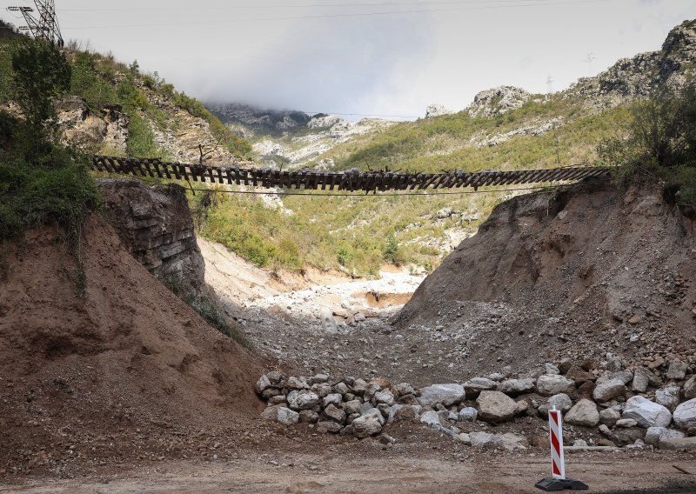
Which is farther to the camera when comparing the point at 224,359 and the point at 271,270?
the point at 271,270

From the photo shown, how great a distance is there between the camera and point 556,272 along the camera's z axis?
39.4ft

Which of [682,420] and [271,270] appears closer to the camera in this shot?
[682,420]

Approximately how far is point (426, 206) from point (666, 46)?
26.8 metres

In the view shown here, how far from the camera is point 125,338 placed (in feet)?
23.0

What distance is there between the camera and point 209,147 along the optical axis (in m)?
28.2

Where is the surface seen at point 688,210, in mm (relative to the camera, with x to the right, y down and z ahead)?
(6726, -730, 9406)

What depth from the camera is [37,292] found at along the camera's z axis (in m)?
6.62

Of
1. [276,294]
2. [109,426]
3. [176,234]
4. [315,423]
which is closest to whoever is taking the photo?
[109,426]

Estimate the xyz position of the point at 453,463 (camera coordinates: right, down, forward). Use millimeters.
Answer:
(1279, 2626, 5762)

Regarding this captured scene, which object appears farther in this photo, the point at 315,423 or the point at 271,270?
the point at 271,270

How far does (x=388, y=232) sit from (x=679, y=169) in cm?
3902

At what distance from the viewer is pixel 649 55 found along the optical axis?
53.3 m

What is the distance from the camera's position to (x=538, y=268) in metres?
12.7

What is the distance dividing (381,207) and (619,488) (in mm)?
53627

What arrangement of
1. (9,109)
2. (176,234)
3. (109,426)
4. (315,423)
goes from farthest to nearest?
(9,109)
(176,234)
(315,423)
(109,426)

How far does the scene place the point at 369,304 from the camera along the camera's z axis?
78.6ft

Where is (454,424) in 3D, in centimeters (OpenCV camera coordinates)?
(162, 271, 725)

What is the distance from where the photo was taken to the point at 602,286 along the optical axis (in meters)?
10.1

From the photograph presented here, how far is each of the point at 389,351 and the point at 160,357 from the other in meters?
6.69

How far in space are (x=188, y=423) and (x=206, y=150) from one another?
23741 mm

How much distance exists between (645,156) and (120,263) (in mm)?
11604

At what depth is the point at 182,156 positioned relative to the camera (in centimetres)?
2662
